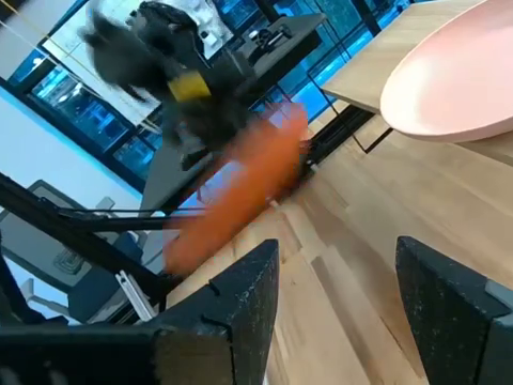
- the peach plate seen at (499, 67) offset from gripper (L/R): Right by 15.3 cm.
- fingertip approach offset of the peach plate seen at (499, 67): 21.6 cm.
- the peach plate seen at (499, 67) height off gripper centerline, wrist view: Up by 5.3 cm.
